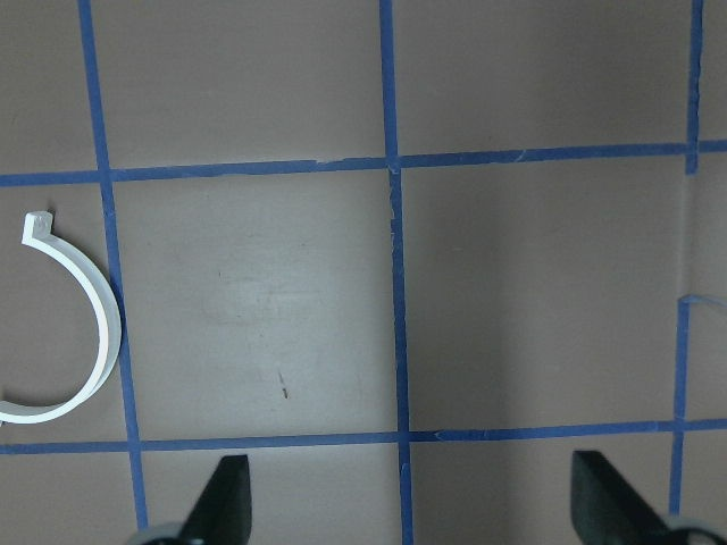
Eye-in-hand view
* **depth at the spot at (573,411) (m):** 0.461
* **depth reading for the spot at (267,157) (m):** 0.432
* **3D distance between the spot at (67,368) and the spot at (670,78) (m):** 0.560
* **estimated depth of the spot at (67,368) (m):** 0.462
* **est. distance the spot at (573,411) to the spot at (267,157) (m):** 0.341
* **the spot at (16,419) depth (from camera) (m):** 0.443
